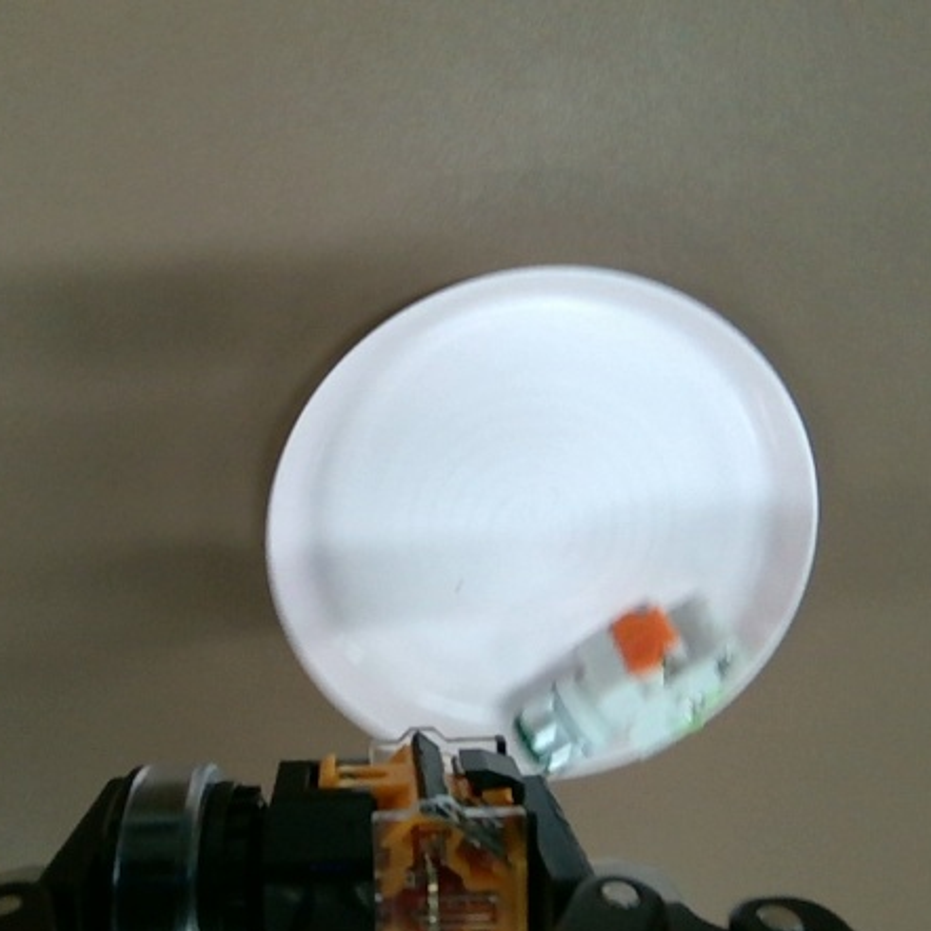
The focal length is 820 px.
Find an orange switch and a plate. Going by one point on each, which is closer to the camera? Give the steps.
Orange switch: at (333, 875), depth ≈ 11.8 cm
Plate: at (527, 485), depth ≈ 27.9 cm
Compare the depths: 11.8 < 27.9
Closer to the camera: orange switch
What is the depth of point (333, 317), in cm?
26.8
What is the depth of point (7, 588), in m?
0.30
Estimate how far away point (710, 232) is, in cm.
25.6
